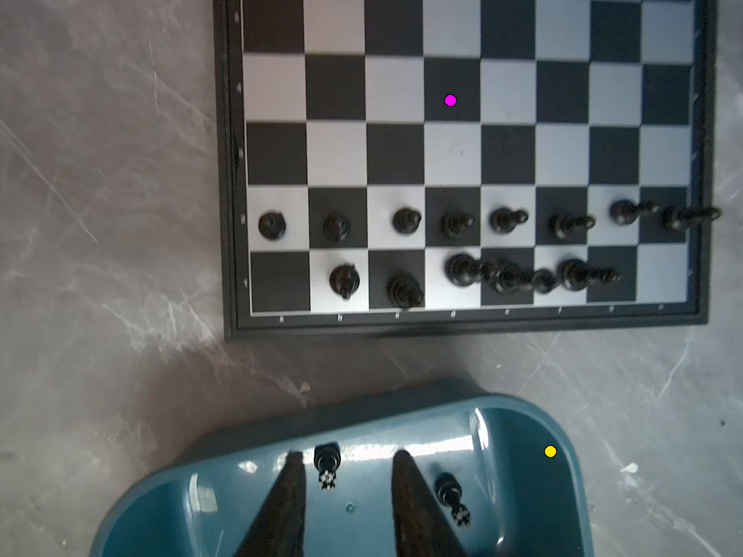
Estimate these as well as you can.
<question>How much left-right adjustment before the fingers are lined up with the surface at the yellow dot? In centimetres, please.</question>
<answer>Right: 10.9 cm.</answer>
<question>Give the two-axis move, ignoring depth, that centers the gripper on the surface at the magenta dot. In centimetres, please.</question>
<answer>Right: 6.4 cm, up: 9.3 cm.</answer>
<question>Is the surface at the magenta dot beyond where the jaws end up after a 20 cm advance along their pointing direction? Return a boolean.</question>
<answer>False</answer>
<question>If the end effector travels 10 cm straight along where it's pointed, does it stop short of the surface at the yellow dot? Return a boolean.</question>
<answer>False</answer>
